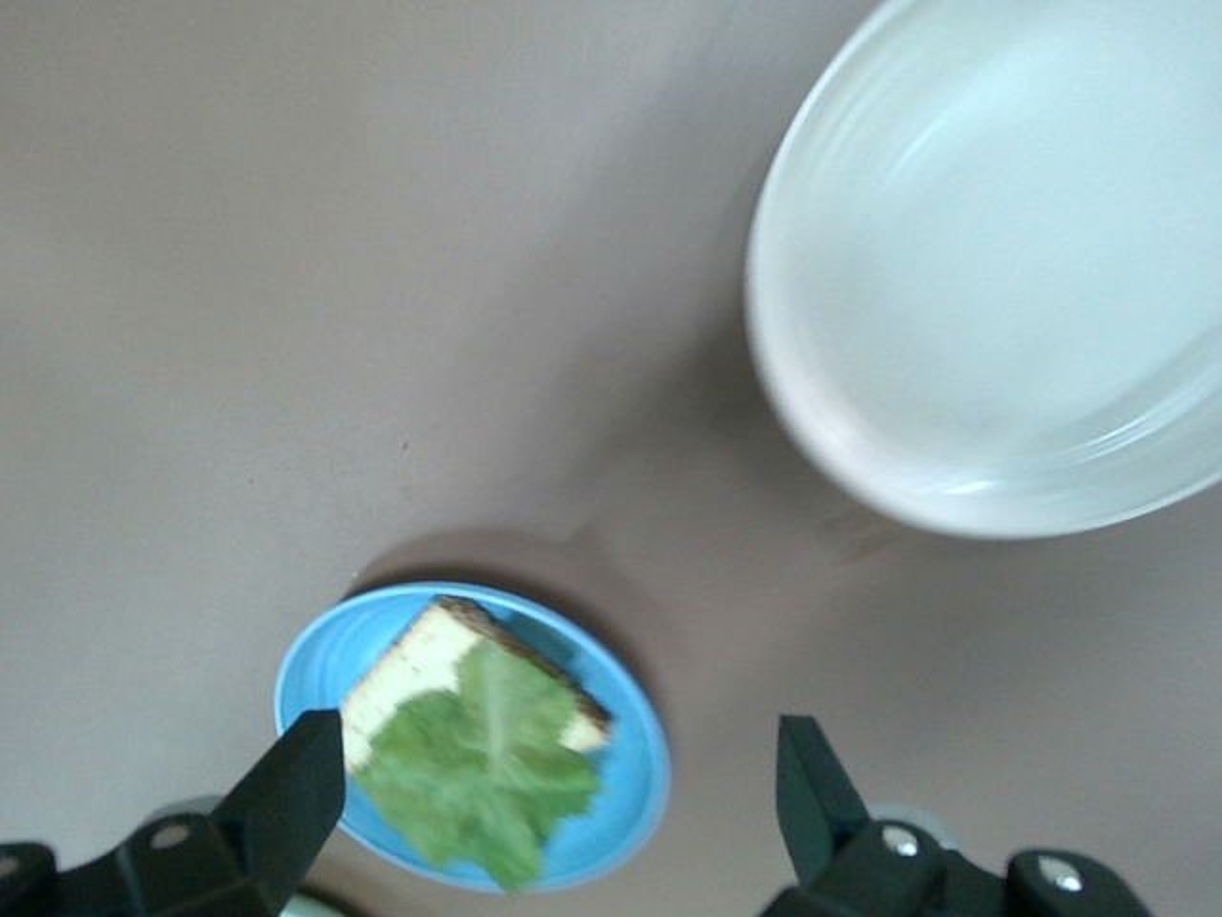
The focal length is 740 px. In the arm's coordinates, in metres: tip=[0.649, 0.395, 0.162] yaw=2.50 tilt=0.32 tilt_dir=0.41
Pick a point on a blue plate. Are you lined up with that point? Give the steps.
Blue plate: pixel (350, 639)
Spot straight below the gripper: (649, 453)
Offset right in the picture ≈ -0.143 m
Offset up in the picture ≈ -0.097 m
Picture right, in the arm's axes = (cos(yaw), sin(yaw)) = (cos(2.50), sin(2.50)) = (-0.801, 0.598)
Picture up, in the arm's axes = (-sin(yaw), cos(yaw)) = (-0.598, -0.801)
Move = offset right × picture right + offset up × picture up = -0.143 × (-0.801, 0.598) + (-0.097) × (-0.598, -0.801) = (0.173, -0.008) m
Target = tip + move = (0.649, 0.395) + (0.173, -0.008) = (0.822, 0.387) m
Distance to move = √(0.173² + (-0.008)²) = 0.173 m
Lined up (within 0.02 m)? 0.173 ≥ 0.02, so no
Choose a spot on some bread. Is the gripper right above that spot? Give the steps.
Bread: pixel (422, 658)
Spot straight below the gripper: (649, 453)
Offset right in the picture ≈ -0.105 m
Offset up in the picture ≈ -0.101 m
Picture right, in the arm's axes = (cos(yaw), sin(yaw)) = (cos(2.50), sin(2.50)) = (-0.801, 0.598)
Picture up, in the arm's axes = (-sin(yaw), cos(yaw)) = (-0.598, -0.801)
Move = offset right × picture right + offset up × picture up = -0.105 × (-0.801, 0.598) + (-0.101) × (-0.598, -0.801) = (0.145, 0.018) m
Target = tip + move = (0.649, 0.395) + (0.145, 0.018) = (0.794, 0.413) m
Distance to move = √(0.145² + 0.018²) = 0.146 m
Lined up (within 0.02 m)? 0.146 ≥ 0.02, so no
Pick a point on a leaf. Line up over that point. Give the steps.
Leaf: pixel (468, 774)
Spot straight below the gripper: (649, 453)
Offset right in the picture ≈ -0.084 m
Offset up in the picture ≈ -0.159 m
Picture right, in the arm's axes = (cos(yaw), sin(yaw)) = (cos(2.50), sin(2.50)) = (-0.801, 0.598)
Picture up, in the arm's axes = (-sin(yaw), cos(yaw)) = (-0.598, -0.801)
Move = offset right × picture right + offset up × picture up = -0.084 × (-0.801, 0.598) + (-0.159) × (-0.598, -0.801) = (0.162, 0.077) m
Target = tip + move = (0.649, 0.395) + (0.162, 0.077) = (0.811, 0.472) m
Distance to move = √(0.162² + 0.077²) = 0.179 m
Lined up before moving (within 0.02 m)? 0.179 ≥ 0.02, so no
